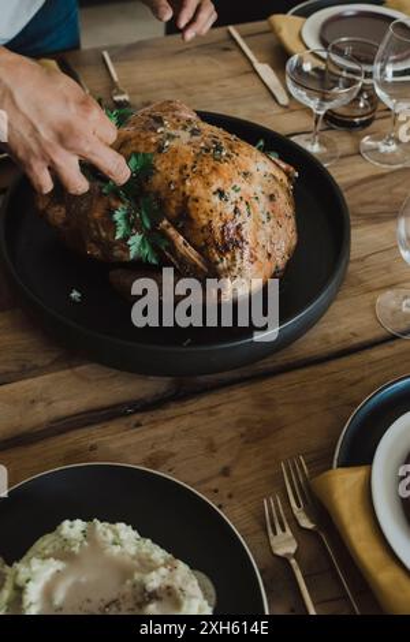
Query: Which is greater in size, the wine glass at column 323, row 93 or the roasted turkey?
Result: Of the wine glass at column 323, row 93 and the roasted turkey, the bigger one in real life is the roasted turkey.
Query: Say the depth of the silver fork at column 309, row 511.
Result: Along the camera's viewing axis, the silver fork at column 309, row 511 is 3.5 ft out.
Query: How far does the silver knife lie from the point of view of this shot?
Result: The camera sees the silver knife at a depth of 5.2 ft.
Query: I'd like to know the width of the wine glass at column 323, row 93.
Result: Edge to edge, the wine glass at column 323, row 93 spans 0.3 ft.
